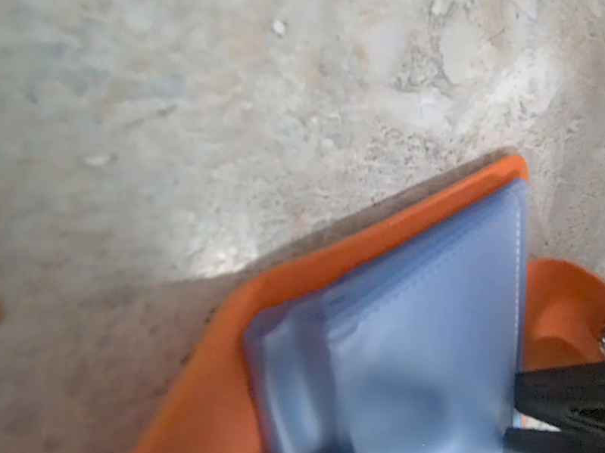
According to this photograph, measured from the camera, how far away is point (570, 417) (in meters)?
0.12

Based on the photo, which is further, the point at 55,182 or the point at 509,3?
the point at 509,3

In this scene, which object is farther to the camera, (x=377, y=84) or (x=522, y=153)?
(x=522, y=153)

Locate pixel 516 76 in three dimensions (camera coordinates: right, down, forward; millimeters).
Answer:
(48, -31, 104)

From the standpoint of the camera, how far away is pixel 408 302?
9.0cm

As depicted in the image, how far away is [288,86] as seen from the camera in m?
0.08

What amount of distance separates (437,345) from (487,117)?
0.05 m

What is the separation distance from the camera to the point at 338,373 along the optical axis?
83mm

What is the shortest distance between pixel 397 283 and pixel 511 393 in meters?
0.06

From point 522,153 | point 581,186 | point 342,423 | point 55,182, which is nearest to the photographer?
point 55,182

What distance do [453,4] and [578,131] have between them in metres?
0.06

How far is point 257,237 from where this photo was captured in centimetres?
8.1

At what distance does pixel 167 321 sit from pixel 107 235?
0.01m

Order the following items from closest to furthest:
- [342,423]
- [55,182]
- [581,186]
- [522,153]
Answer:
[55,182], [342,423], [522,153], [581,186]

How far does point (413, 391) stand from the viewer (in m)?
0.10

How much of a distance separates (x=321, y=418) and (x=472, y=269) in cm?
4.1

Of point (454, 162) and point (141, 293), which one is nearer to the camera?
point (141, 293)

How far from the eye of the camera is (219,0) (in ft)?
0.22

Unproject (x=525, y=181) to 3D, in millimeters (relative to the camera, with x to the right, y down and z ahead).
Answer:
(52, -10, 109)

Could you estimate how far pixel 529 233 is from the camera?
123 millimetres

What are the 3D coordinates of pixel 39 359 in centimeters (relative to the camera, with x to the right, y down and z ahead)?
(-2.9, 1.4, 7.0)

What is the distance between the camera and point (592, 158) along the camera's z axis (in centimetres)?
13.3

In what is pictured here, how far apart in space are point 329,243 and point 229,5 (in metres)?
0.04
